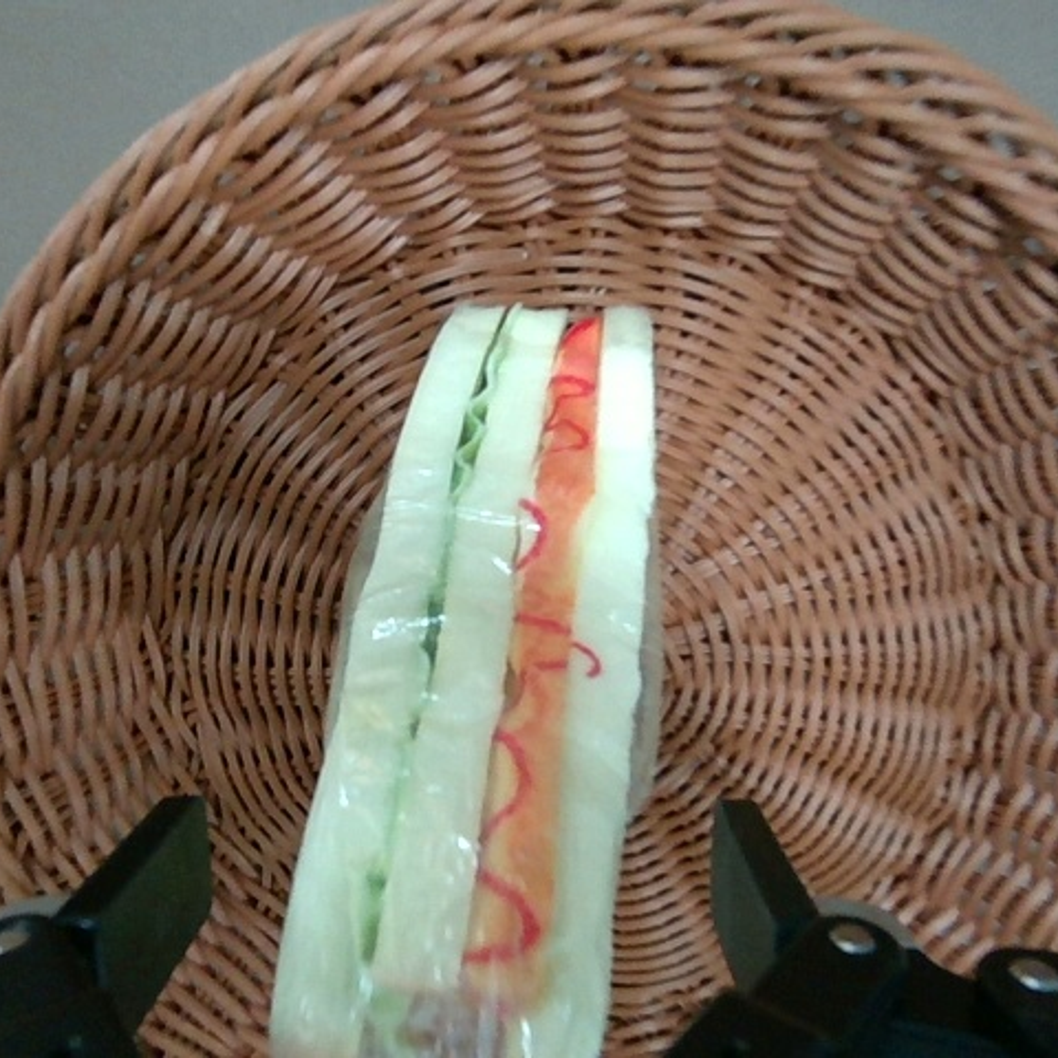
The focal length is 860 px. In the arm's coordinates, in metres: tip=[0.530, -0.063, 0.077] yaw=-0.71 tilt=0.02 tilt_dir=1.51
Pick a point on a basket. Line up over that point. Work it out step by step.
Basket: pixel (944, 395)
Going straight down, the gripper lands at: (467, 814)
Offset right in the image ≈ 0.115 m
Offset up in the image ≈ 0.079 m
Image right, in the arm's axes = (cos(yaw), sin(yaw)) = (cos(-0.71), sin(-0.71)) = (0.758, -0.652)
Image up, in the arm's axes = (-sin(yaw), cos(yaw)) = (0.652, 0.758)
Move = offset right * image right + offset up * image up = 0.115 * (0.758, -0.652) + 0.079 * (0.652, 0.758) = (0.139, -0.015) m
Target = tip + move = (0.530, -0.063) + (0.139, -0.015) = (0.669, -0.078) m
Length of the move = sqrt(0.139^2 + (-0.015)^2) = 0.140 m
Lined up already (within 0.02 m)? 0.140 >= 0.02, so no
